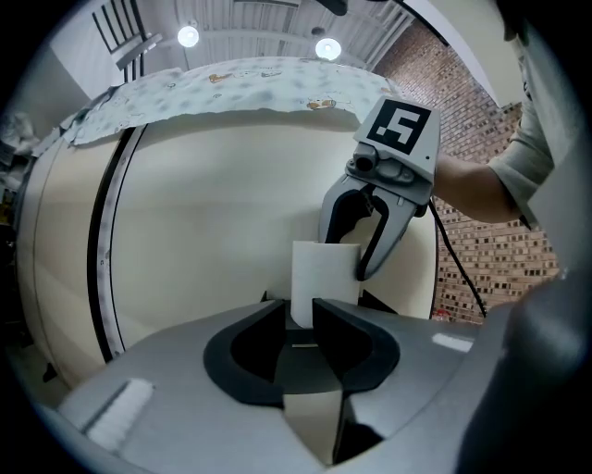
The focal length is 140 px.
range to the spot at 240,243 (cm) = 23.3
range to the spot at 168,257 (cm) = 22.1
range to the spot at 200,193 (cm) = 23.9
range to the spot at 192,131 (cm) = 25.2
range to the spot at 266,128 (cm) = 26.2
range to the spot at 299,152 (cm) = 26.0
